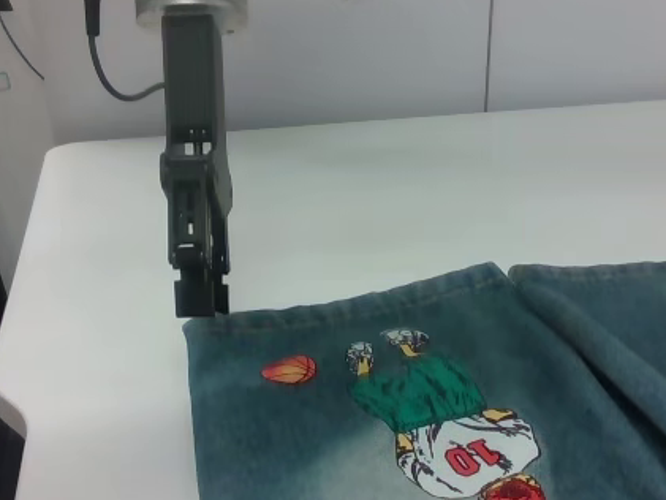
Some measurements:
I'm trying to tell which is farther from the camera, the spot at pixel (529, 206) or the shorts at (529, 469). the spot at pixel (529, 206)
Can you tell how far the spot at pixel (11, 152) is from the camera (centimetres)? 147.1 cm
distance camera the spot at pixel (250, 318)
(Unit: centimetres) 53.8 cm
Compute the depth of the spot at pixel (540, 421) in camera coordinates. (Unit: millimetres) 443 mm
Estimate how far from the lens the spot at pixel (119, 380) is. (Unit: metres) 0.485 m
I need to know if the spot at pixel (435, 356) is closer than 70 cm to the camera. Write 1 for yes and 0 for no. 1
